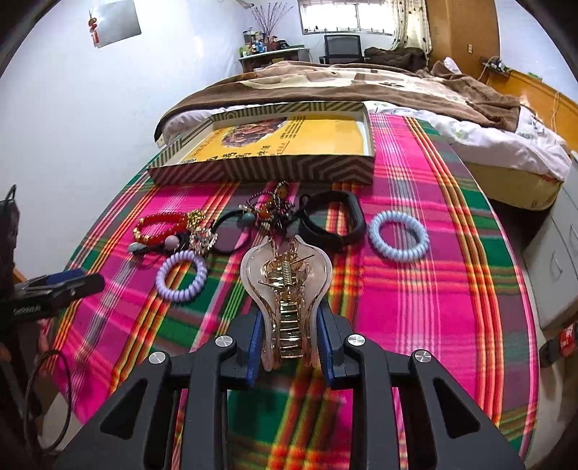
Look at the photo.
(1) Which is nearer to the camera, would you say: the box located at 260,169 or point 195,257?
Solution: Point 195,257.
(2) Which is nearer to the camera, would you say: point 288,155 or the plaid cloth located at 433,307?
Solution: The plaid cloth located at 433,307.
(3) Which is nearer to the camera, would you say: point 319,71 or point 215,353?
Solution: Point 215,353.
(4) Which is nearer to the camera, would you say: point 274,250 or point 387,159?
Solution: Point 274,250.
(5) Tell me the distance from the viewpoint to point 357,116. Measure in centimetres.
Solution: 36 cm.
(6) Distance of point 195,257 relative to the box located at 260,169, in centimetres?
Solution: 12 cm.
